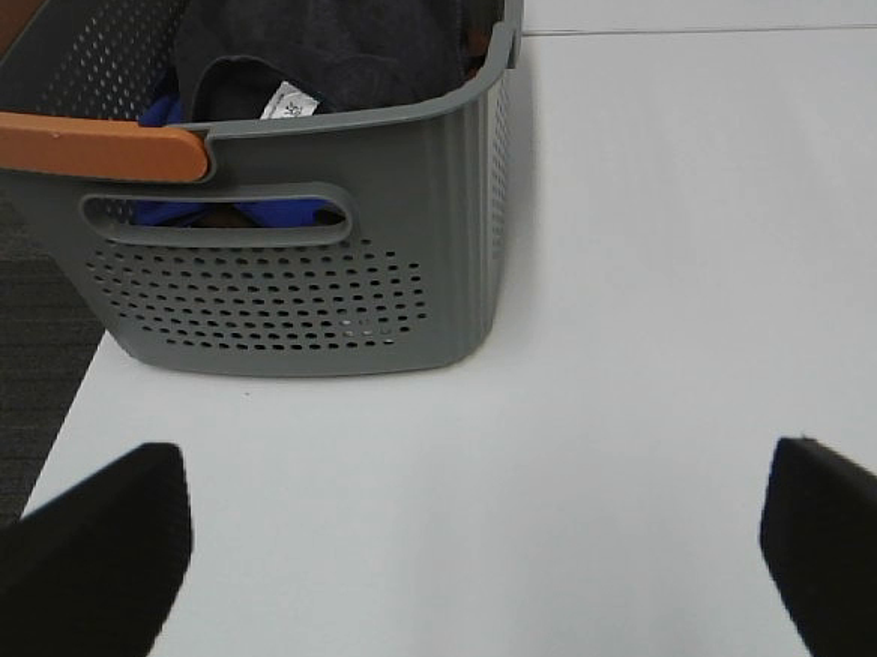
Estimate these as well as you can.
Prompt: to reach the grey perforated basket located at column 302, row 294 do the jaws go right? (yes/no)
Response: No.

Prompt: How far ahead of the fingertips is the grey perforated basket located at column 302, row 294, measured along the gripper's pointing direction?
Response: 25.3 cm.

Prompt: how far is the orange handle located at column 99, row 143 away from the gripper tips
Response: 24.8 cm.

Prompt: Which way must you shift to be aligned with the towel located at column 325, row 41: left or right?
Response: Left.

